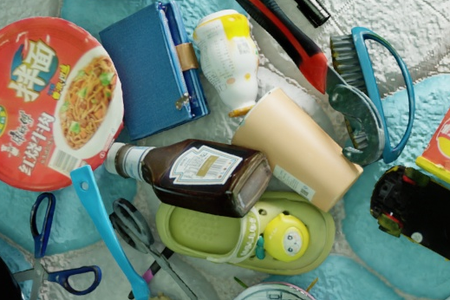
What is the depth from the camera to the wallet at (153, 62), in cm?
87.2
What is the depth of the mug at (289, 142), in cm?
81.6
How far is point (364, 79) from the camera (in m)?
0.781
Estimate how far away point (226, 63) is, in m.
0.811
